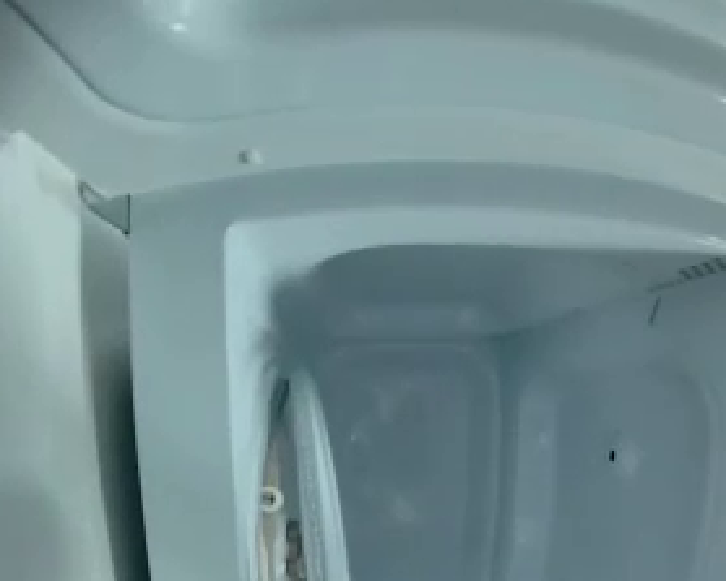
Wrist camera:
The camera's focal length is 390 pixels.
Identify whichever of the spot at (370, 540) and the spot at (464, 168) lies farther from the camera. Tell me briefly.
the spot at (370, 540)

dist the spot at (607, 399) to the spot at (370, 540)? Round it. Tell me briefly.
Straight line: 24 cm.

depth of the spot at (370, 475)
Round it. Tell me briefly.
33 cm from the camera.

